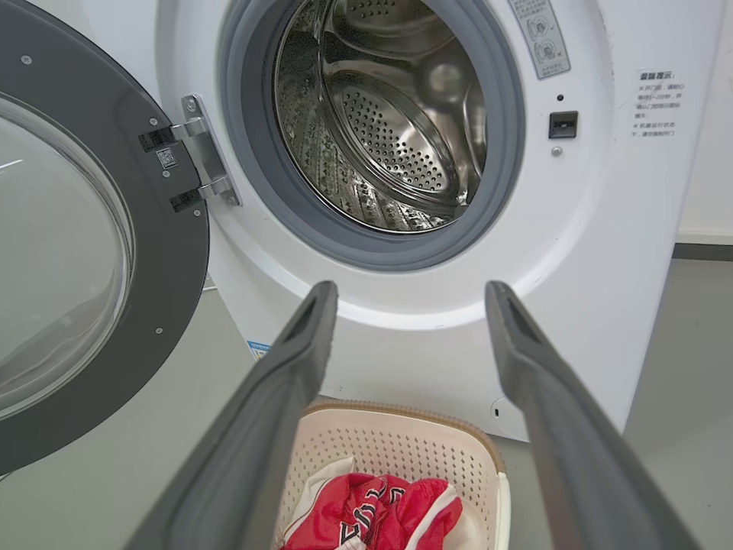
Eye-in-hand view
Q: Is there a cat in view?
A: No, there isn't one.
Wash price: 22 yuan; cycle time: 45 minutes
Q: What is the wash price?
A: 22 yuan
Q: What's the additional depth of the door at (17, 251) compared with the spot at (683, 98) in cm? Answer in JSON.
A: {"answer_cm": 14.3}
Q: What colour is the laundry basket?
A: The laundry basket is cream.
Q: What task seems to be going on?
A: The gripper seems to be doing laundry, with clothes ready to load into the washing machine.
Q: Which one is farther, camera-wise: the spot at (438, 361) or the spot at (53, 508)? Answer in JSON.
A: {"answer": "spot at (53, 508)"}
